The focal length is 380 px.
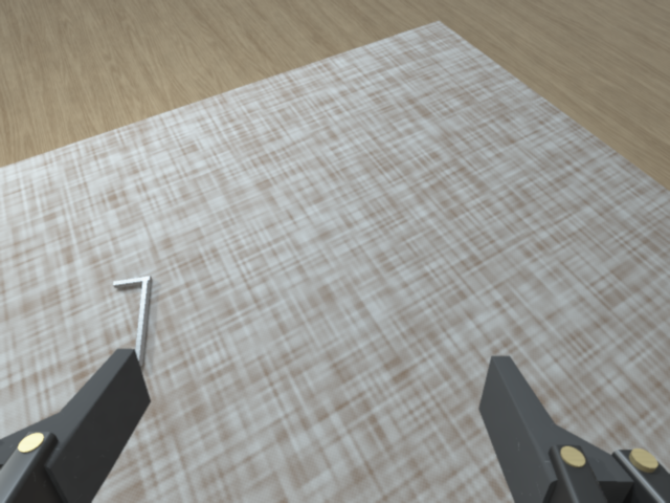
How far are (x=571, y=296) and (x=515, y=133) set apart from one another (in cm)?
15.5

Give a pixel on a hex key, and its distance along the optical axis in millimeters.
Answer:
(142, 310), 240 millimeters

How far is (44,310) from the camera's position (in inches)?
9.64

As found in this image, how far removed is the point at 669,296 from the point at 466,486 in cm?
18.6

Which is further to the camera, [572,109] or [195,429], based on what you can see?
[572,109]

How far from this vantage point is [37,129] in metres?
1.24

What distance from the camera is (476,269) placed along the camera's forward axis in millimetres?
260

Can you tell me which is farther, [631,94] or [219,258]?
[631,94]

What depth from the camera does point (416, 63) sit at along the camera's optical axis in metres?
0.39

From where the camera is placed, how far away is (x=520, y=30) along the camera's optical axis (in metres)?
1.54

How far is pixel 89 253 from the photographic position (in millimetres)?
268

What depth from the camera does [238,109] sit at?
13.72 inches

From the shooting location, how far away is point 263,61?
56.63 inches

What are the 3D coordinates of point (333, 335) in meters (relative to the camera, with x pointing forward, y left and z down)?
(0.235, 0.001, 0.052)

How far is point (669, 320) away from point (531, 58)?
153.2 cm

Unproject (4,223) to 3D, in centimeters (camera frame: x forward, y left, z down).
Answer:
(28.1, 24.5, -2.1)

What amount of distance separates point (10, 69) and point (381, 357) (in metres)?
1.87

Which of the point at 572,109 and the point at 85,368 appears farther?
the point at 572,109
